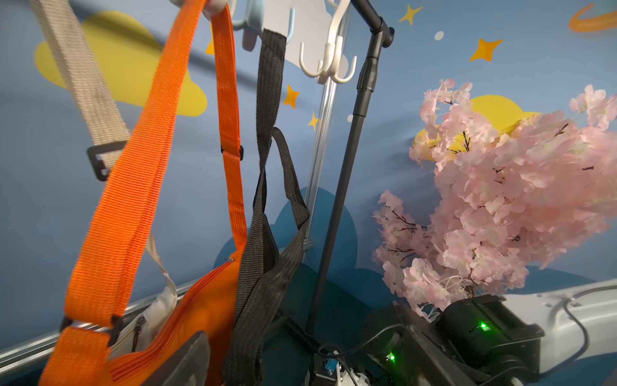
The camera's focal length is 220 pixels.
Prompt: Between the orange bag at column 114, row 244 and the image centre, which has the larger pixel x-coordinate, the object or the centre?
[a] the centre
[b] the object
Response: a

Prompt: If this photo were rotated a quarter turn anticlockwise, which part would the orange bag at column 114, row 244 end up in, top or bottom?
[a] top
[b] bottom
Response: b

